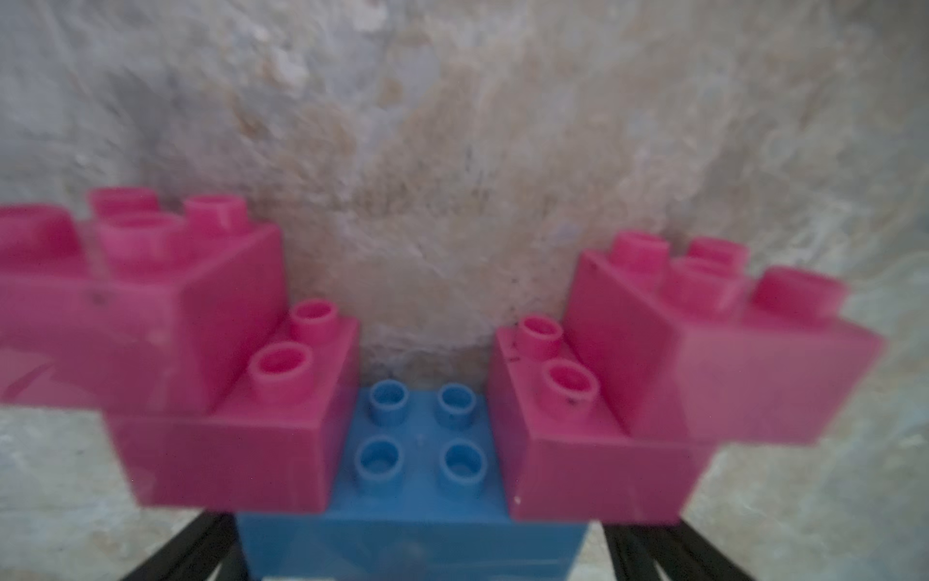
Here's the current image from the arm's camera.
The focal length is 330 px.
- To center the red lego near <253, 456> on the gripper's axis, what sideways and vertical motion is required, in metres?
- Left: 0.030 m and up: 0.044 m
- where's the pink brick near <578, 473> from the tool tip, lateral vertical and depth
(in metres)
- Right: 0.022 m, up: 0.038 m and back: 0.027 m
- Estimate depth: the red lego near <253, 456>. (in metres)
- 0.051 m
